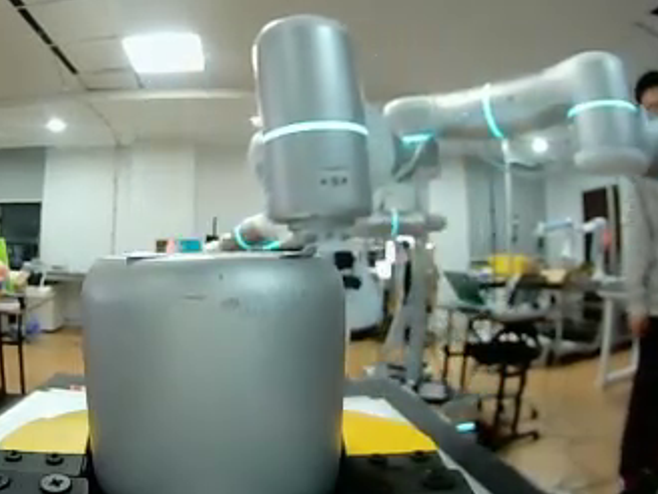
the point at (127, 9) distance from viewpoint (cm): 224.2
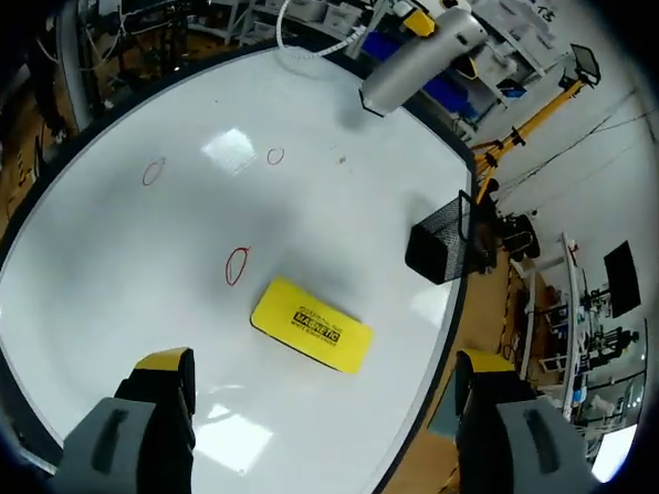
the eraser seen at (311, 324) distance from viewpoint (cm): 19.4
